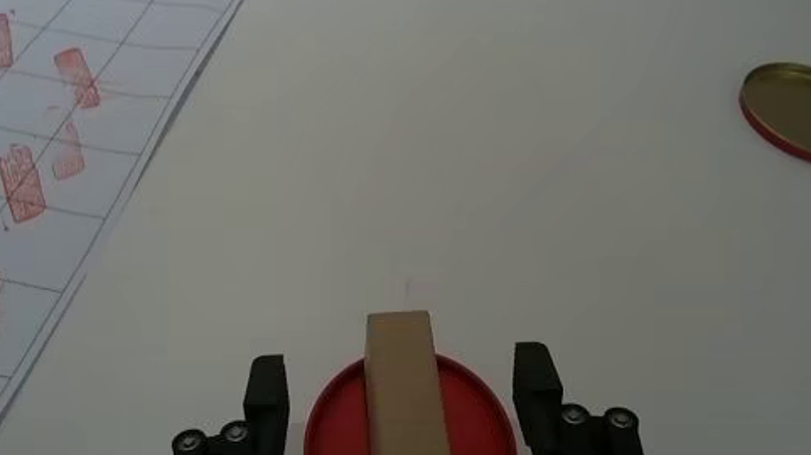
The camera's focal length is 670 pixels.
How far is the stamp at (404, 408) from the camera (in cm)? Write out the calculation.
True size ≈ 1.9 cm
Edge pixels: (369, 412), (443, 405)
Size in pixels = √((443 − 369)² + (412 − 405)²) = 74 px
Depth = focal length × true size ÷ size in pixels = 670 × 1.9 ÷ 74 = 17.2 cm
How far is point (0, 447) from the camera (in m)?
0.201
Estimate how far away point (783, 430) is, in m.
0.224
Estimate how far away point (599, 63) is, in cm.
32.4
